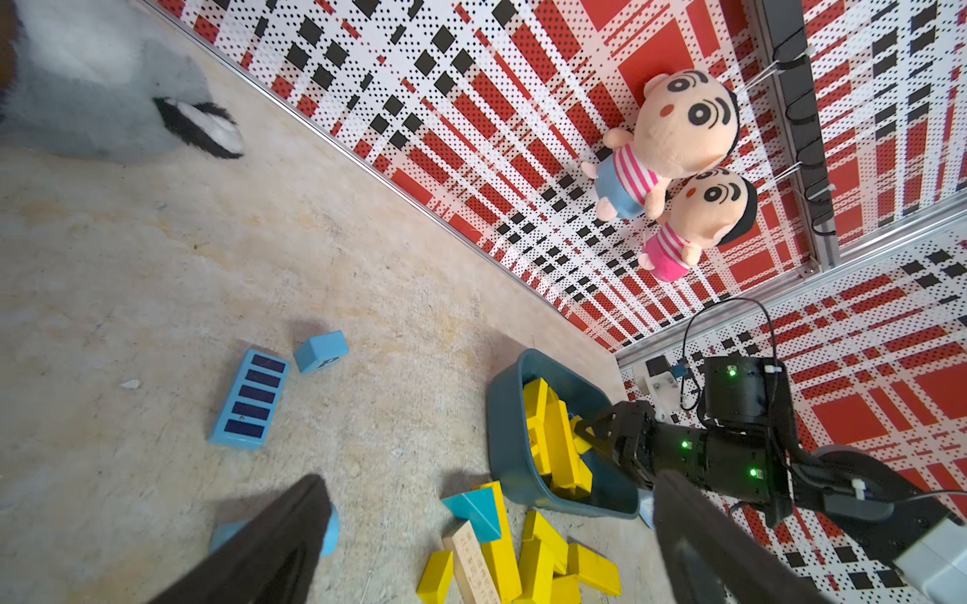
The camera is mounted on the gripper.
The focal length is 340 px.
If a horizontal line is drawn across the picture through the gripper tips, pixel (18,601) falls below it.
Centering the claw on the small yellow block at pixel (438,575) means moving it 3.8 cm left and 20.5 cm down.
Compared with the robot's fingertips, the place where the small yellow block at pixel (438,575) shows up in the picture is lower.
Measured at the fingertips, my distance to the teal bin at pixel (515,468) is 27.1 cm.
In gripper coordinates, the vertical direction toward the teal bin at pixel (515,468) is down.
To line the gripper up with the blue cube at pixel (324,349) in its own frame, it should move 12.8 cm left and 6.4 cm down.
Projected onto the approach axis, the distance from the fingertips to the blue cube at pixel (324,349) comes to 15.7 cm.
